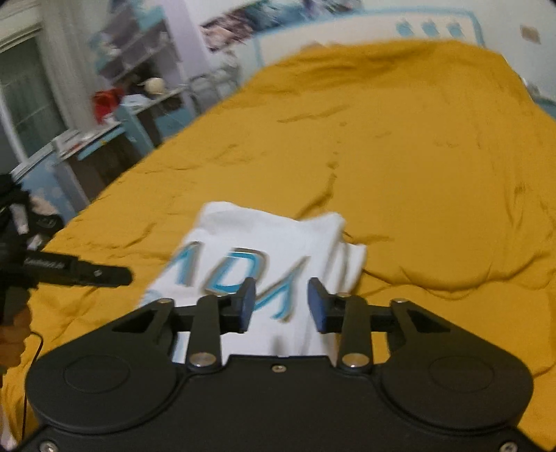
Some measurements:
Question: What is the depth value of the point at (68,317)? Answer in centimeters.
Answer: 30.7 cm

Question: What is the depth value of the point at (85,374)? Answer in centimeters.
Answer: 4.1 cm

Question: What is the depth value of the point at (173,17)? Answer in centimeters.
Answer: 136.3 cm

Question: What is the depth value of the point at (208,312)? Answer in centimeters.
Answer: 8.3 cm

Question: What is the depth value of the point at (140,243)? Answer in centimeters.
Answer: 45.3 cm

